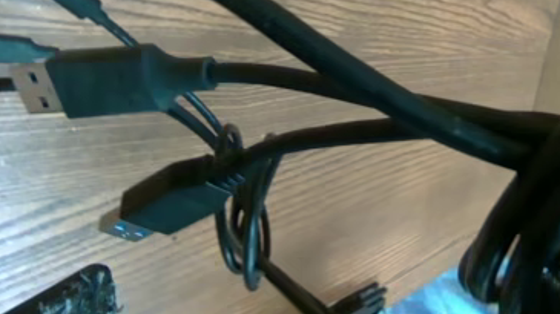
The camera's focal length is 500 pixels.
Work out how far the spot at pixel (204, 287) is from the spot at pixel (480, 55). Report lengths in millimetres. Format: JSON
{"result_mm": 466}

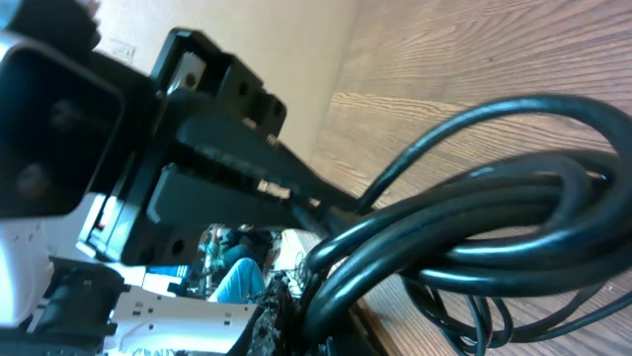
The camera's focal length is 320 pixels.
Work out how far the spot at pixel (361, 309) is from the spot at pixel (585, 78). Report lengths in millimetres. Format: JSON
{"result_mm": 433}

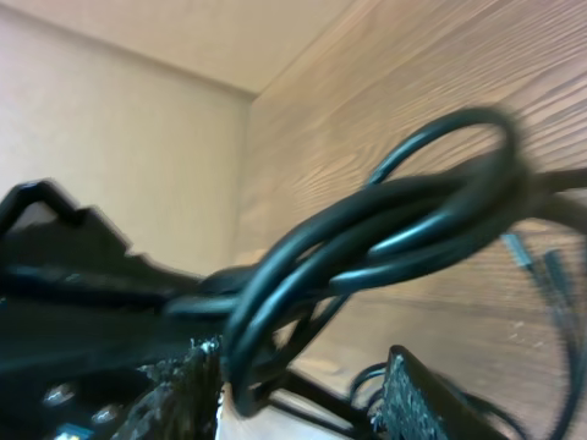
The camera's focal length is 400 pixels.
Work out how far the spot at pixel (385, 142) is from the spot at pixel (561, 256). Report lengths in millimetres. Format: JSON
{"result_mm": 254}

